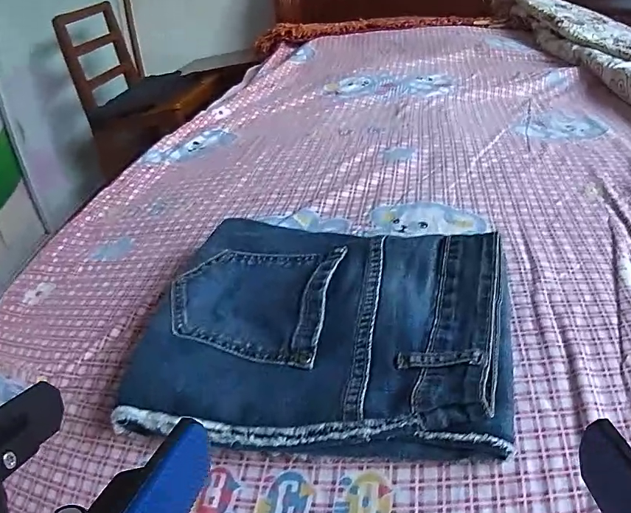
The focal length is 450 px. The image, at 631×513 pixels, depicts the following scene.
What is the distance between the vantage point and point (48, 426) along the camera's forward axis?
0.129 metres

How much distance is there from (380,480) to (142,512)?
201mm

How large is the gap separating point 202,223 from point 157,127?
100.2 cm

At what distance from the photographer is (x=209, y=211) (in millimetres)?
571

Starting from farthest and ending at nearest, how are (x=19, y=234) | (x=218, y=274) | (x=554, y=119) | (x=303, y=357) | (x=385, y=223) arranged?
(x=19, y=234), (x=554, y=119), (x=385, y=223), (x=218, y=274), (x=303, y=357)

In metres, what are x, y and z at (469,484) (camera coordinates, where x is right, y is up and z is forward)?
(0.086, -0.132, 0.230)

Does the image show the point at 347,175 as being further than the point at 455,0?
No

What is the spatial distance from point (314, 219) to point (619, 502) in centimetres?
45.6

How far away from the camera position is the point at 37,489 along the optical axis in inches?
10.70

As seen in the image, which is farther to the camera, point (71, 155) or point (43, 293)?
point (71, 155)

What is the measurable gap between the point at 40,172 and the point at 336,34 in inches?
46.05

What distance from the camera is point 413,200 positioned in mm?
509

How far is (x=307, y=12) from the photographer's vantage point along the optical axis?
1686 mm

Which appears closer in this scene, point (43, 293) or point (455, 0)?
point (43, 293)

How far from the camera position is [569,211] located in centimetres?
45.4

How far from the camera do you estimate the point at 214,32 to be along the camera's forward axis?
190.5 centimetres

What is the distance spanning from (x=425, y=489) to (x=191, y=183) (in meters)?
0.557

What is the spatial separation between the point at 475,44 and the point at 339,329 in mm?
1106

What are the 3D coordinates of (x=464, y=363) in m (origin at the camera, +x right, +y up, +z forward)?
(0.092, -0.067, 0.269)

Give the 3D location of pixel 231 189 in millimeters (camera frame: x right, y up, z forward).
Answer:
(-118, 93, 622)

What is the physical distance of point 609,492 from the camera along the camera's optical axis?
75 millimetres

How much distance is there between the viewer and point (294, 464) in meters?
0.267

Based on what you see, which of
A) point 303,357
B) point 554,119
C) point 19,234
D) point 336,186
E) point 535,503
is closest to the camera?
point 535,503
